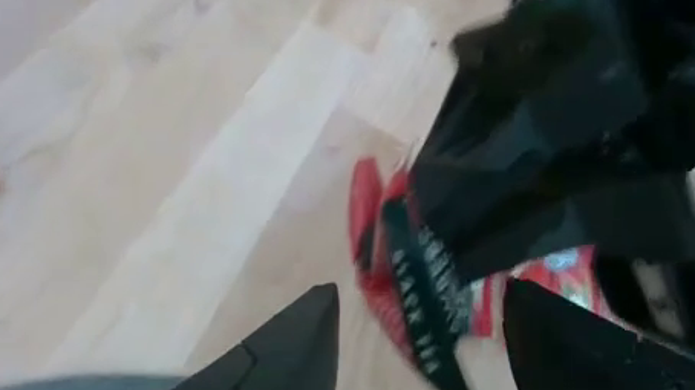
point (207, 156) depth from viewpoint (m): 0.254
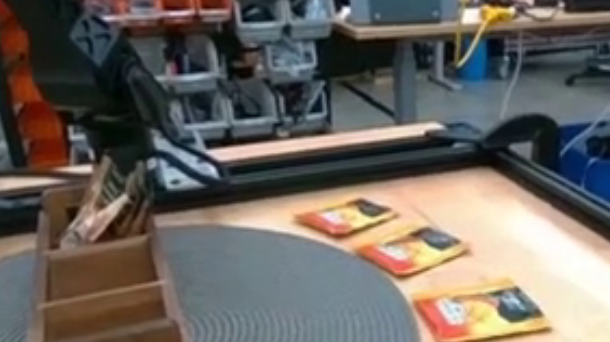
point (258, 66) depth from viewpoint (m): 2.206
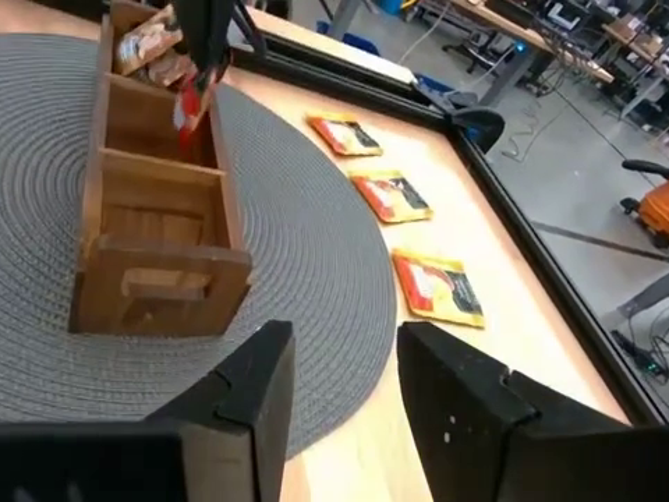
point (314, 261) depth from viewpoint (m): 0.323
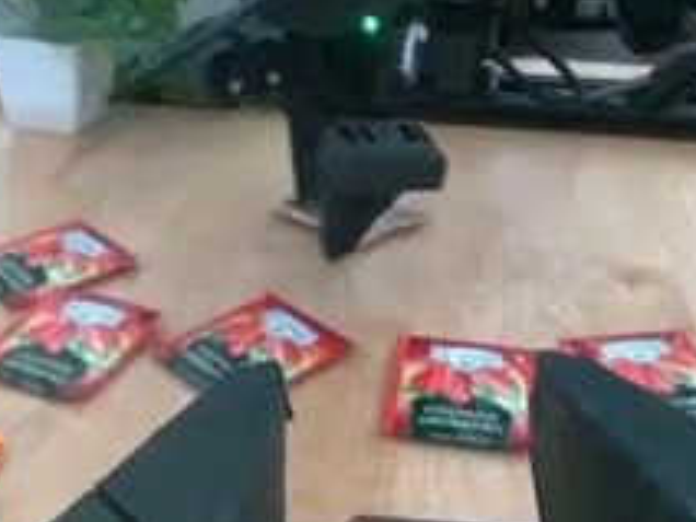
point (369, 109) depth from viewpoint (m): 0.554
